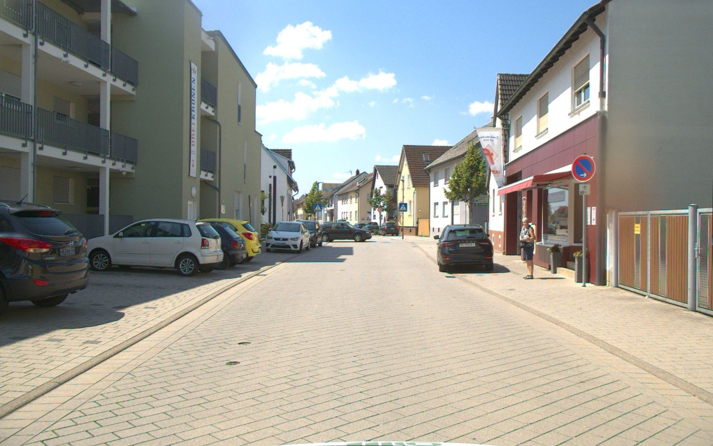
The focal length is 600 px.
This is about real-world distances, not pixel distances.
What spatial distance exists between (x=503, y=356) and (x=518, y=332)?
5.89ft

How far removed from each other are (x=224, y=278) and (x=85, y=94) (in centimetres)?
1334

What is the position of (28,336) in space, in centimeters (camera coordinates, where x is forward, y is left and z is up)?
(760, 423, -141)

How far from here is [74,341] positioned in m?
7.55

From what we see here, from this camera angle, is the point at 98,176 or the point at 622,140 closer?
the point at 622,140

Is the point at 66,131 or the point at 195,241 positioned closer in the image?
the point at 195,241

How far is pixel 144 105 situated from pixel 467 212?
2985 centimetres

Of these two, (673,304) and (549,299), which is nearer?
(673,304)

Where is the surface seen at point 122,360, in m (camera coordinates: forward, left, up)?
(6.66, 2.66, -1.50)

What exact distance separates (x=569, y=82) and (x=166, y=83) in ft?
52.2

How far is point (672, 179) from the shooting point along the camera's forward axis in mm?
14479

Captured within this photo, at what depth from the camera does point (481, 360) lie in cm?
669

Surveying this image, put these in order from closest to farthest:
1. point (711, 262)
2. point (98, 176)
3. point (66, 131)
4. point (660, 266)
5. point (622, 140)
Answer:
point (711, 262) < point (660, 266) < point (622, 140) < point (66, 131) < point (98, 176)

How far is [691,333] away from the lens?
8.16 m

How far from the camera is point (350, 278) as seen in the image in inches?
627

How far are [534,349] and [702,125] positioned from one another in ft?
32.8

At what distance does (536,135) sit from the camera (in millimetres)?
22618

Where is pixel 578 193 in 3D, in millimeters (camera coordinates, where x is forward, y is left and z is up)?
(17274, -6226, 710)

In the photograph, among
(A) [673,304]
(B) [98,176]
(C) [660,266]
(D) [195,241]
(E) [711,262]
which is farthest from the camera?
(B) [98,176]

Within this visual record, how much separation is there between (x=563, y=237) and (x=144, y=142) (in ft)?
55.5

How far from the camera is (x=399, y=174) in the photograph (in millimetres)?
72115

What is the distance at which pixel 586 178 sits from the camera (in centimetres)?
1430

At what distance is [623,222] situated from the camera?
13.8m
